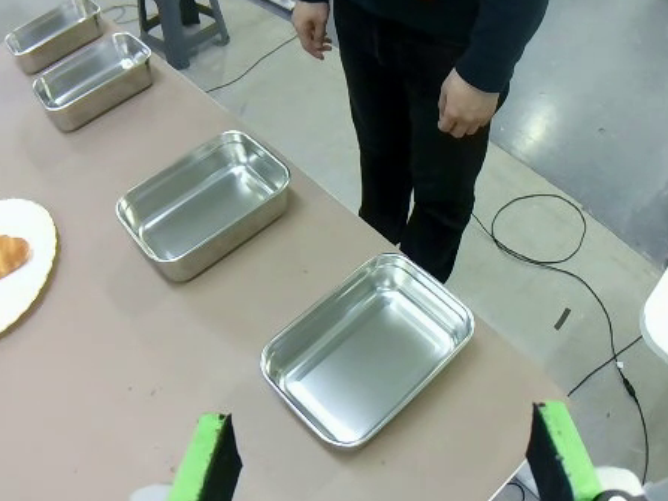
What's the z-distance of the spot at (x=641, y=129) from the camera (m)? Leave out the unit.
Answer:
2.03
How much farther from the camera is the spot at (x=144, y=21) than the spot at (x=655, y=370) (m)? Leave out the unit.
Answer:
0.87
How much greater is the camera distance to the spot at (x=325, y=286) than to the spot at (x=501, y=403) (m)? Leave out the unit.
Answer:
0.08
